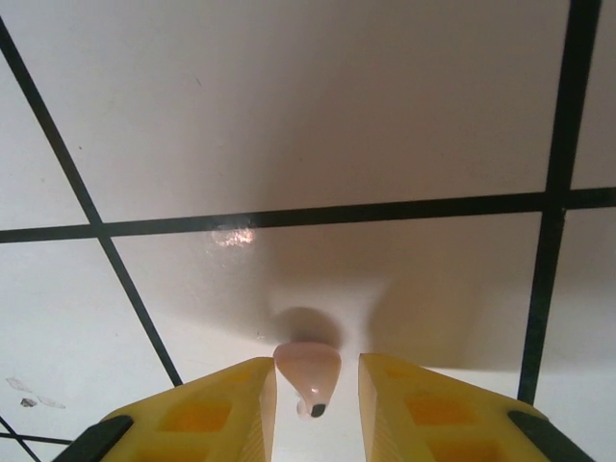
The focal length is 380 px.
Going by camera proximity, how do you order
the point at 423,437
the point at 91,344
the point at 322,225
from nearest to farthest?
the point at 423,437, the point at 322,225, the point at 91,344

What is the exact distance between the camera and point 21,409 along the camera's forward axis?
0.504 feet

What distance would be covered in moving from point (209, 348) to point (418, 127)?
8.2cm

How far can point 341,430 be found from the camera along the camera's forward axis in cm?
11.6

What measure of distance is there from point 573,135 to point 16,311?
153 mm

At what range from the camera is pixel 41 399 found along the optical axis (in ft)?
0.48

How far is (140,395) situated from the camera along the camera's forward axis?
0.425ft

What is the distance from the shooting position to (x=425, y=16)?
57 millimetres

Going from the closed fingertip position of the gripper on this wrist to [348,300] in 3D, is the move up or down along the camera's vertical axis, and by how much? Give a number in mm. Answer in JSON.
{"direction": "up", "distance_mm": 19}

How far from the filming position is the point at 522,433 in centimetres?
5.6

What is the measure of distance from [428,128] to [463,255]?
27mm

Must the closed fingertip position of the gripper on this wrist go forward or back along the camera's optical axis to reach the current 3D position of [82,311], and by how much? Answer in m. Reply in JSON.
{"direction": "forward", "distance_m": 0.019}

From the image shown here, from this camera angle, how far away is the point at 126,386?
128 mm

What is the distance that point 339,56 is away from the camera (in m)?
0.06

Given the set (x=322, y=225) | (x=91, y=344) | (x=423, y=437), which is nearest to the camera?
(x=423, y=437)

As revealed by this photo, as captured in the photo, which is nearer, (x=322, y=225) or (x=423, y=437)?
(x=423, y=437)

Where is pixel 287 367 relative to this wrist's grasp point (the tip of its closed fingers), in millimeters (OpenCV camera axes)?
(-7, -1, 4)

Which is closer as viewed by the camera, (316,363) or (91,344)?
(316,363)

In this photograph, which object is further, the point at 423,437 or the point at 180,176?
the point at 180,176

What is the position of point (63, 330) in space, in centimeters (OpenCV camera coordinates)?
(-7.7, 3.0, 11.9)

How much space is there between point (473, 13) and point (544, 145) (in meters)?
0.02

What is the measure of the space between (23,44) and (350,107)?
0.06m

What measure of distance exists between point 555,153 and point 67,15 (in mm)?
89

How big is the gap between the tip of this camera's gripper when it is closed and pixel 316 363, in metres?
0.003

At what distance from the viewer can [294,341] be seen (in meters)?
0.10

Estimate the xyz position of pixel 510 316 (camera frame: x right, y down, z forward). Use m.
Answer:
(0.044, 0.018, 0.082)

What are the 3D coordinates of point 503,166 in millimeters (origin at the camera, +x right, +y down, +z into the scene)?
(34, -12, 66)
